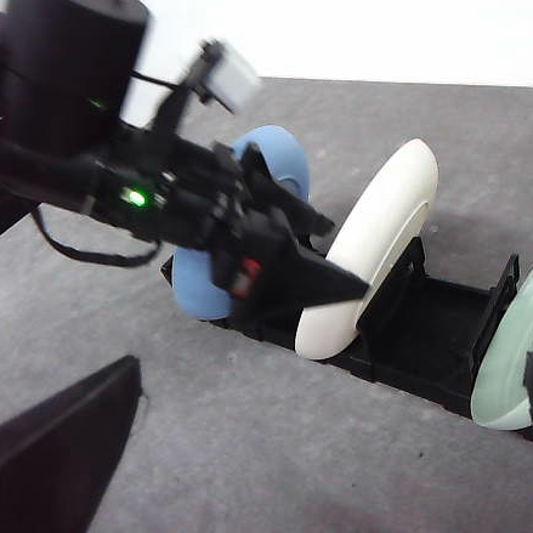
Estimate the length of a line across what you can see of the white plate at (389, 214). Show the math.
Physical span ≈ 16.4 cm
Edges: (303, 356), (429, 149)
Span in the image = √((429 - 303)² + (356 - 149)²) = 242 px
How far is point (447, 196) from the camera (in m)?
0.630
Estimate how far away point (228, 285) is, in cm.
30.2
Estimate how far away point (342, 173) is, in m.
0.724
